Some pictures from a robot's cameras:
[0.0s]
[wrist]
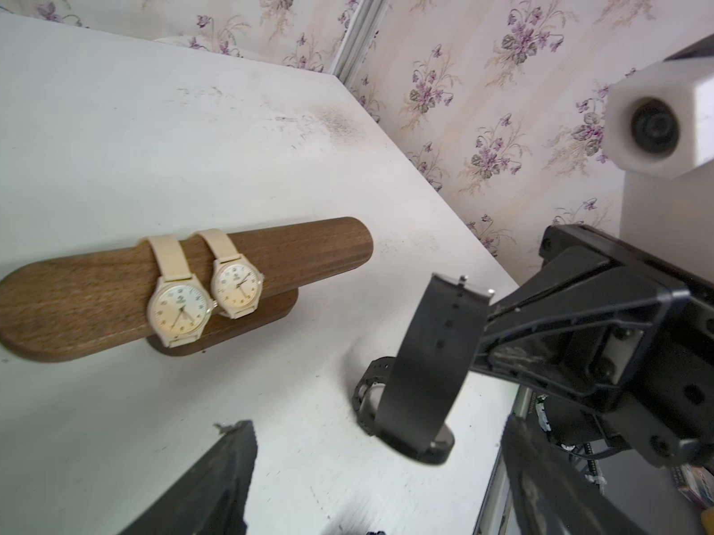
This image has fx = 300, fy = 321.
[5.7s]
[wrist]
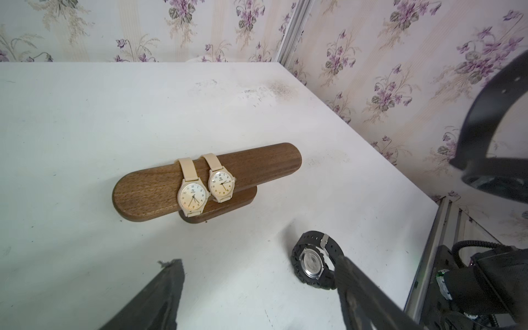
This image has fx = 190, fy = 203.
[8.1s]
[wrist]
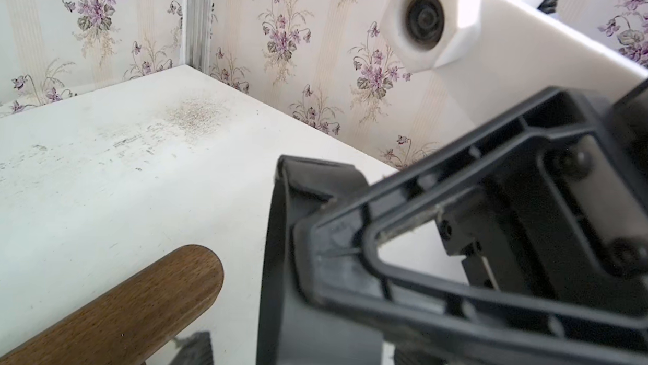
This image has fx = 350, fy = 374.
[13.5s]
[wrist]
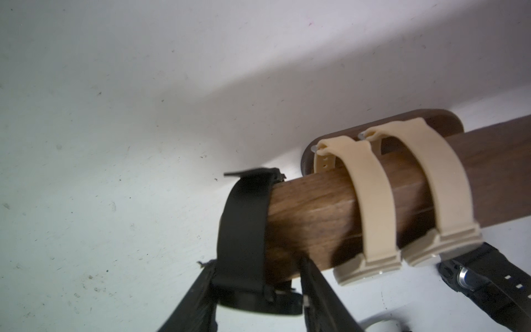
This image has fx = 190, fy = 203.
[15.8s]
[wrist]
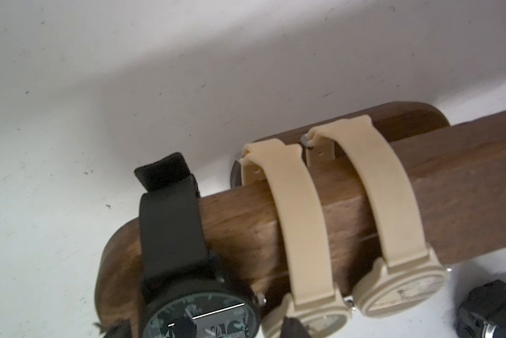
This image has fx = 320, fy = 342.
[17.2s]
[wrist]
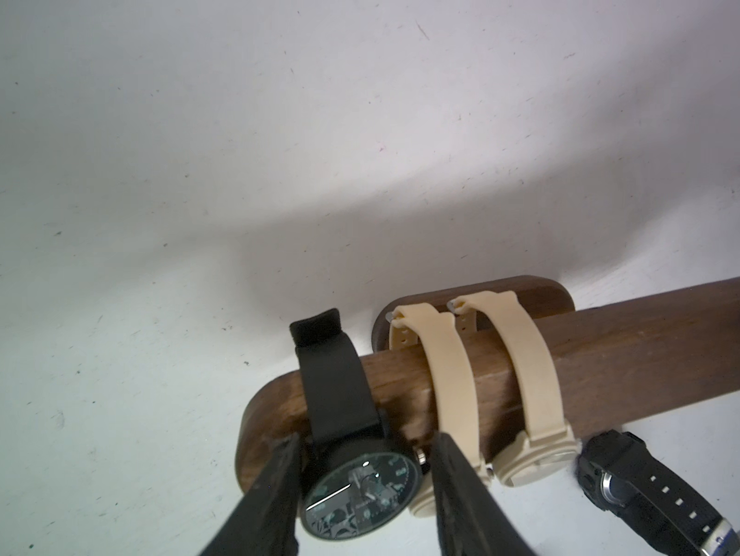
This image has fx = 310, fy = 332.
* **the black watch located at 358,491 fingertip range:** 12mm.
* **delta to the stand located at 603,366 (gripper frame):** Right by 90mm, up by 5mm and forward by 29mm.
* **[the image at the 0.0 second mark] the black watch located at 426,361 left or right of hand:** Right.
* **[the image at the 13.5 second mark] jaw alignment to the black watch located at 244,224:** Left by 8mm and up by 30mm.
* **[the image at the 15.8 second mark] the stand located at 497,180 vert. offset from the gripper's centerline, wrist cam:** Up by 29mm.
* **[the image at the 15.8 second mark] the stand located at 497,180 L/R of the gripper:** Right.
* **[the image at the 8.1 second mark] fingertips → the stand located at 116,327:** 193mm.
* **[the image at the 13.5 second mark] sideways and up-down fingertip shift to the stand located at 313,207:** Right by 22mm and up by 37mm.
